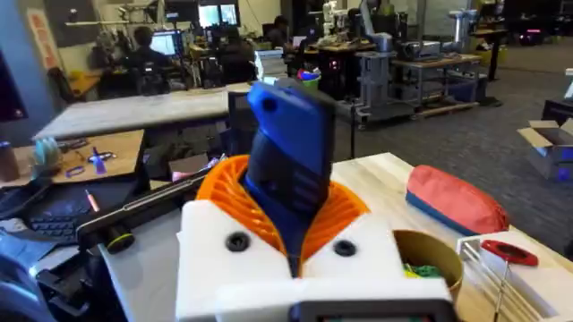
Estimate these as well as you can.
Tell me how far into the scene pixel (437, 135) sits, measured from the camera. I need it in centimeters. ~377.8 cm
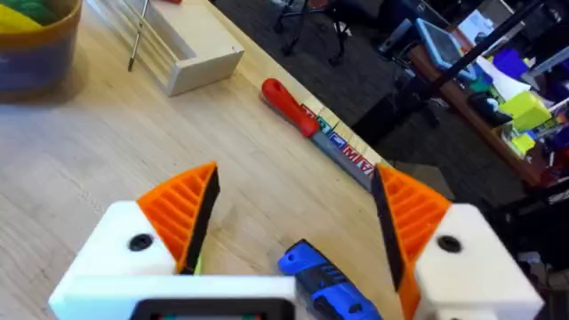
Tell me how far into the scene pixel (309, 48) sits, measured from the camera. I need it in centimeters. ~248.6 cm
